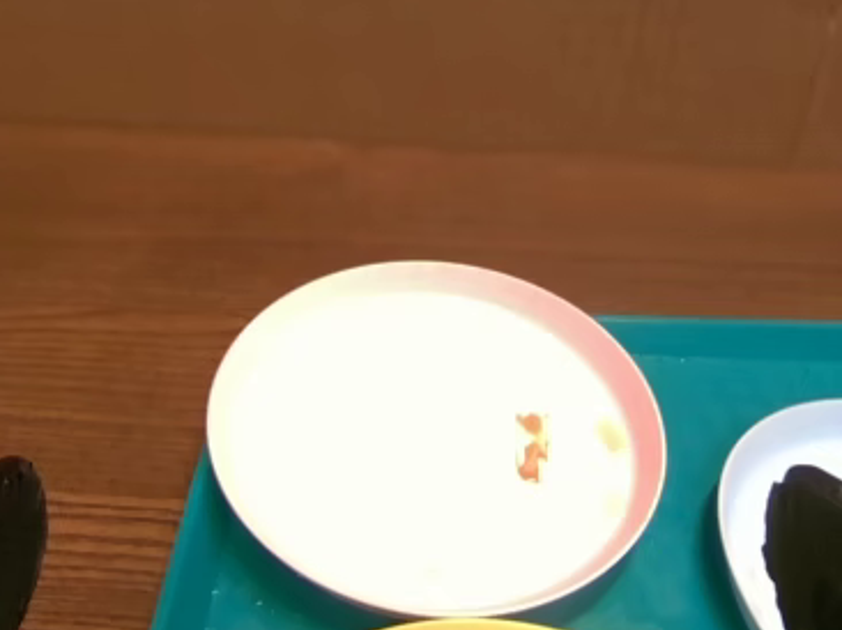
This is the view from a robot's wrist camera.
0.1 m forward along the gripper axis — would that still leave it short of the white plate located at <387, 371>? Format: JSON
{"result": true}

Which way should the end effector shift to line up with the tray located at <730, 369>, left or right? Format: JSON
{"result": "right"}

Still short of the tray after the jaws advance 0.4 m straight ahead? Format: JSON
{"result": false}

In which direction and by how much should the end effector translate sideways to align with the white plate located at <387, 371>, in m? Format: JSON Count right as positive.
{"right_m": -0.010}

